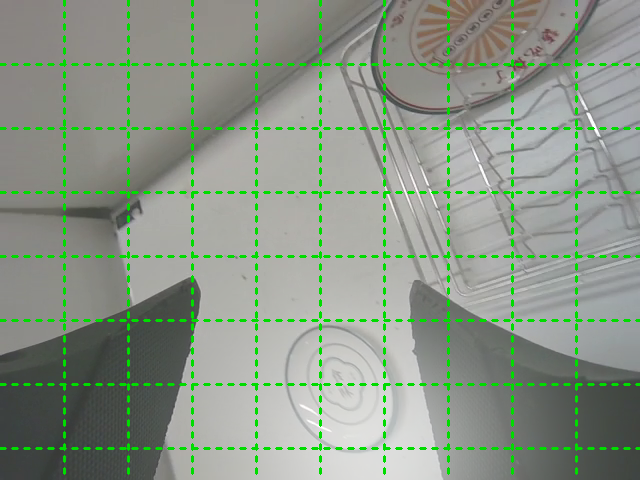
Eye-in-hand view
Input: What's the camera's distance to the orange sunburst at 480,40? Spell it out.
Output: Thirty-eight centimetres.
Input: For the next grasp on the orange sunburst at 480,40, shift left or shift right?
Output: Right.
